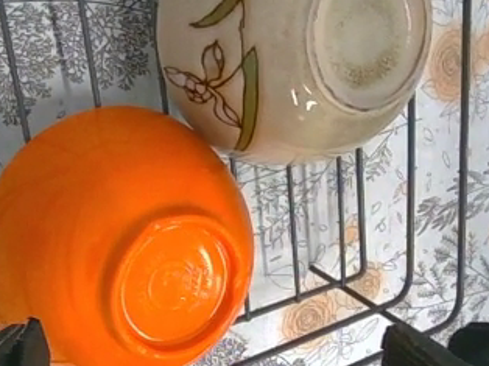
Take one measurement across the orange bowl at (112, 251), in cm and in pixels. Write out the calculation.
Physical size ≈ 10.3 cm
Edges: (9, 162), (226, 329)
Size in pixels = √((226 − 9)² + (329 − 162)²) = 274 px
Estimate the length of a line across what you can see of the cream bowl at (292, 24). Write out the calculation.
Physical size ≈ 10.5 cm
Edges: (158, 24), (430, 24)
Size in pixels = 430 − 158 = 272 px
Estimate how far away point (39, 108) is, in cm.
27.8
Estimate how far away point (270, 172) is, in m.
0.348
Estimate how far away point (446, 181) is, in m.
0.419
